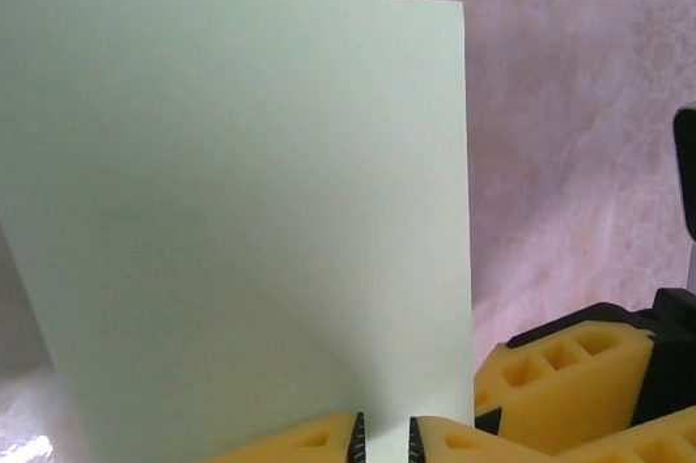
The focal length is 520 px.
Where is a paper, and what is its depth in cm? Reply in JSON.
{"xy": [225, 171], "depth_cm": 7.5}
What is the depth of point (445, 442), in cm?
7.8
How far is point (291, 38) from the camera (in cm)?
7.4
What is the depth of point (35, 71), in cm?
6.2
